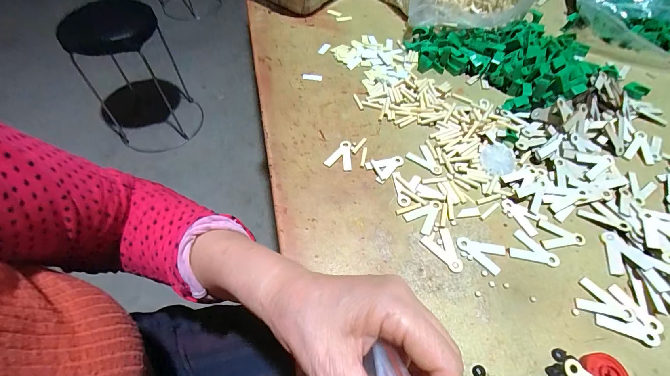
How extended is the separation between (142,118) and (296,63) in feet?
4.092

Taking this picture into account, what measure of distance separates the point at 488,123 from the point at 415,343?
0.318m

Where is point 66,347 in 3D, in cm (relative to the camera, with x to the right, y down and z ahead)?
(-16.7, 9.9, 19.8)

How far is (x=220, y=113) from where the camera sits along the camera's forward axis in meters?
1.423

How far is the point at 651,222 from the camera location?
320mm

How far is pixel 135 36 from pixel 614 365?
3.973 ft

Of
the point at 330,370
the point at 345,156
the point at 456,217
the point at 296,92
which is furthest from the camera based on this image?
the point at 296,92

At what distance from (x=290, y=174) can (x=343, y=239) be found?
9.9 centimetres

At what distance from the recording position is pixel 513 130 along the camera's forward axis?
0.392m

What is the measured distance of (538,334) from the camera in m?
0.271

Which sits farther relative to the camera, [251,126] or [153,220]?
[251,126]

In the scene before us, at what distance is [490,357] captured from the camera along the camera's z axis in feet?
0.860

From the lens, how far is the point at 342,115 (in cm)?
42.0

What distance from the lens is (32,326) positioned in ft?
0.609

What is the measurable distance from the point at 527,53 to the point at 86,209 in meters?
0.527

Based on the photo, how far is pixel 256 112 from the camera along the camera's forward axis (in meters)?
1.345

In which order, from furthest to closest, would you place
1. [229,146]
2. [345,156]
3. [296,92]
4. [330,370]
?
[229,146]
[296,92]
[345,156]
[330,370]

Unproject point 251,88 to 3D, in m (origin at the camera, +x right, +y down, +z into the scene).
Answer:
(-0.363, -0.435, 1.393)

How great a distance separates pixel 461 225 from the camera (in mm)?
332

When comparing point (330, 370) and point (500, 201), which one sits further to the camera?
point (500, 201)

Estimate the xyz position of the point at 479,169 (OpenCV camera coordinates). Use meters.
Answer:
(0.166, -0.022, 0.366)

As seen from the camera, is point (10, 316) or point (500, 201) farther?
point (500, 201)

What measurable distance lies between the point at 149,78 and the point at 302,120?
4.106 feet
